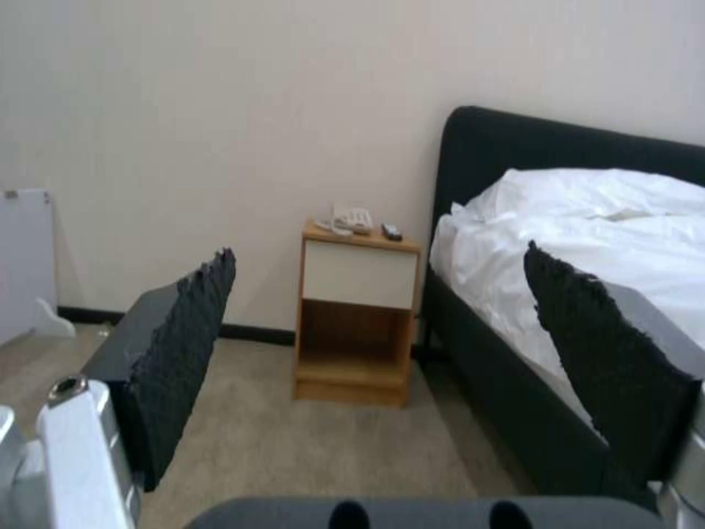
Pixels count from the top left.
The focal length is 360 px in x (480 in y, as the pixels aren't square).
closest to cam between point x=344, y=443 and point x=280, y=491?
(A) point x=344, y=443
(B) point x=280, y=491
(B) point x=280, y=491
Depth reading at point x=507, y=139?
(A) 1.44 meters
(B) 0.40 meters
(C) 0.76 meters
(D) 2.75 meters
(A) 1.44 meters
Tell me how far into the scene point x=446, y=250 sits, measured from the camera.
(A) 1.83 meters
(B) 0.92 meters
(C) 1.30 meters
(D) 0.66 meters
(C) 1.30 meters
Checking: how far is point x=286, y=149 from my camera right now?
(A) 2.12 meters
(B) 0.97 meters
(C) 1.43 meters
(C) 1.43 meters
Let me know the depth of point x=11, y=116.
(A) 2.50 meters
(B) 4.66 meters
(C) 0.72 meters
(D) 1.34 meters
(D) 1.34 meters
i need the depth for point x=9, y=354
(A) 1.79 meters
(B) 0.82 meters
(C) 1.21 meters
(C) 1.21 meters
